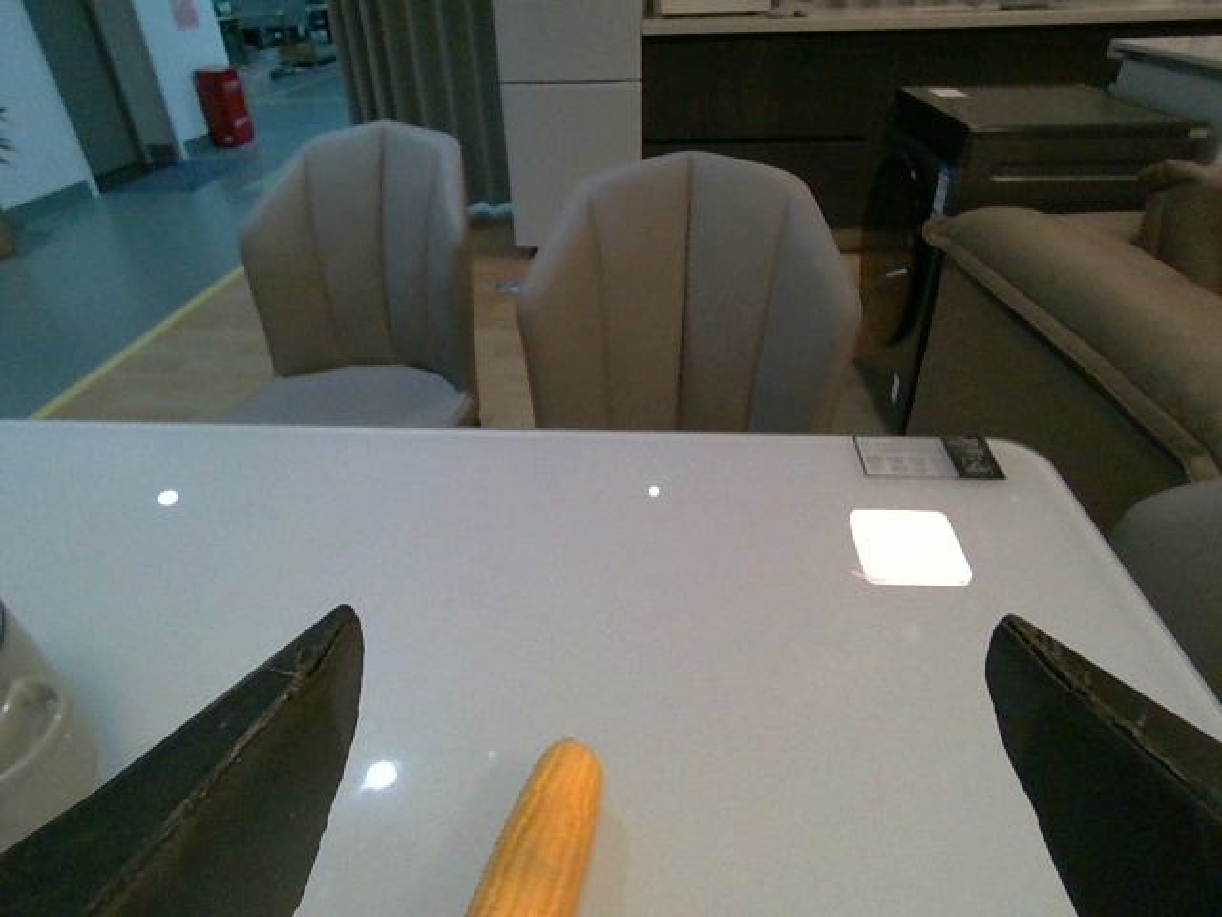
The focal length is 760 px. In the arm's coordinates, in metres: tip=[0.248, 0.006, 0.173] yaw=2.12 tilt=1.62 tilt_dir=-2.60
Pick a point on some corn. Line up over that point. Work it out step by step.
Corn: pixel (539, 833)
Where the gripper would land: below the picture
Error right in the picture ≈ -0.051 m
Error up in the picture ≈ 0.171 m
Picture right, in the arm's axes = (cos(yaw), sin(yaw)) = (cos(2.12), sin(2.12)) = (-0.522, 0.853)
Picture up, in the arm's axes = (-sin(yaw), cos(yaw)) = (-0.853, -0.522)
Move = error right × picture right + error up × picture up = -0.051 × (-0.522, 0.853) + 0.171 × (-0.853, -0.522) = (-0.119, -0.133) m
Goal = tip + move = (0.248, 0.006) + (-0.119, -0.133) = (0.129, -0.127) m
Length of the move = √((-0.119)² + (-0.133)²) = 0.178 m
Lined up already (within 0.02 m)? 0.178 ≥ 0.02, so no
